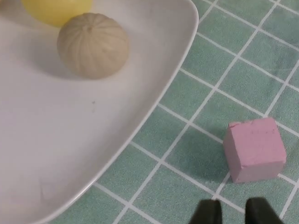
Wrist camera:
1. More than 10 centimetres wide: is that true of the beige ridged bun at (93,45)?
Nope
